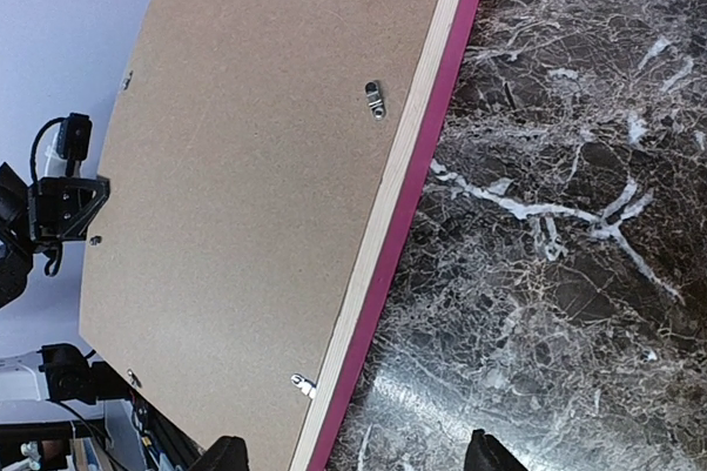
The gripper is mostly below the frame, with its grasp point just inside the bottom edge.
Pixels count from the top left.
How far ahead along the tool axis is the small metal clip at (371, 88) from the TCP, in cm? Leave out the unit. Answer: 17.8
